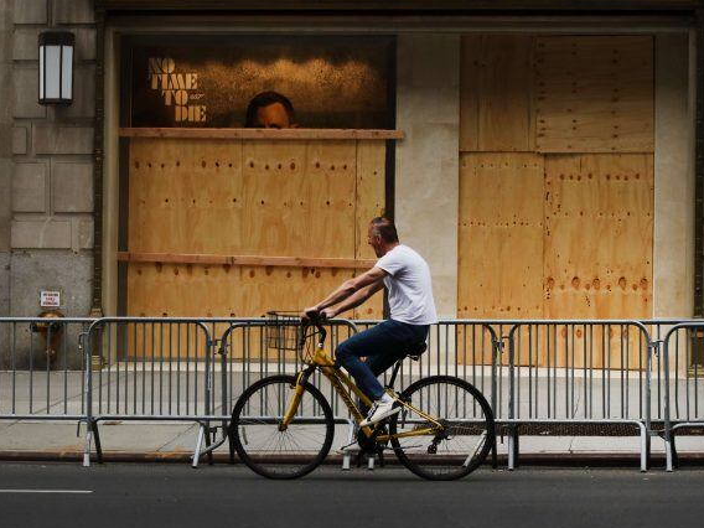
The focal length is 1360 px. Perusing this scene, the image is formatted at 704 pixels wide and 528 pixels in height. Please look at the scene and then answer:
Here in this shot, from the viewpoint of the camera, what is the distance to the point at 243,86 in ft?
52.6

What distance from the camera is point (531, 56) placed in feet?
51.6

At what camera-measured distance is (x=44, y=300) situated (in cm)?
1602

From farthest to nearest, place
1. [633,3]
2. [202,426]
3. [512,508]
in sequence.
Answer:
[633,3]
[202,426]
[512,508]

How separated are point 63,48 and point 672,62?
700 cm

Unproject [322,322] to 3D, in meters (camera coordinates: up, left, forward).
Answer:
(-0.43, 0.21, 9.94)

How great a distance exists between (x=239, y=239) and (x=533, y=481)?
7156 mm

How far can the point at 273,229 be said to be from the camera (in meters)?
16.0

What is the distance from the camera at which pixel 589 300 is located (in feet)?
51.6

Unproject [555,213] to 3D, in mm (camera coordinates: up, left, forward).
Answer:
(581, -2362, 15725)

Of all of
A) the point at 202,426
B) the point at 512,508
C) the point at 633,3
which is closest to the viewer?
the point at 512,508

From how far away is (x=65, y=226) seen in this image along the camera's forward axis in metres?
16.0

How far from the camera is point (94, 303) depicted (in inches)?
626

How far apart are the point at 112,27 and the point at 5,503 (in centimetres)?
856

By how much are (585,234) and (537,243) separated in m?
0.57

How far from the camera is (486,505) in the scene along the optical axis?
8.56m

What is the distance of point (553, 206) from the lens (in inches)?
619

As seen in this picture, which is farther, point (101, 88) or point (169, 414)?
point (101, 88)

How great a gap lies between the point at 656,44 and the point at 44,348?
26.1ft

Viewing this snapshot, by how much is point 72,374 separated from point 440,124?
5908 millimetres

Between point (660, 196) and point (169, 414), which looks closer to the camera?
point (169, 414)

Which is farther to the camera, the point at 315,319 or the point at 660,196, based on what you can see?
the point at 660,196

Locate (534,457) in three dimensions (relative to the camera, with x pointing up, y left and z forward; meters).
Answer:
(-1.51, -1.43, 10.60)
